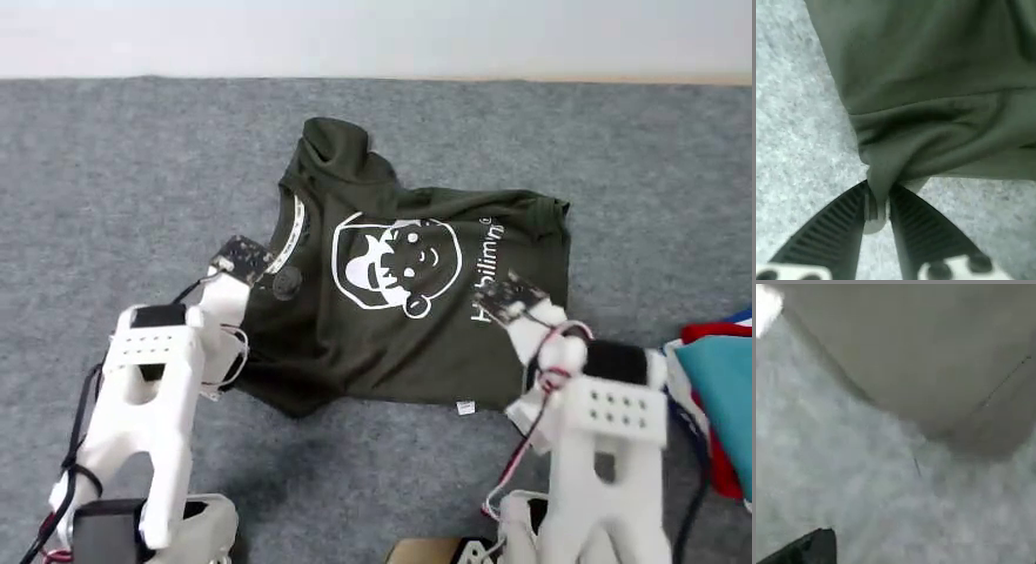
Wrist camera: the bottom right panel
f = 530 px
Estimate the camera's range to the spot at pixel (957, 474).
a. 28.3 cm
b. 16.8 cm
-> b
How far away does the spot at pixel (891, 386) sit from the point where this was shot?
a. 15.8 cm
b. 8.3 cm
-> a
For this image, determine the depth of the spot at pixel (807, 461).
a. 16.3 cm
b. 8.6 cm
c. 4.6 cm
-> a
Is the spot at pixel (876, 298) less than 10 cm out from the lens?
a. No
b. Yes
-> a
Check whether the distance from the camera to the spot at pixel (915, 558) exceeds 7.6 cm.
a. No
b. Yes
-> b
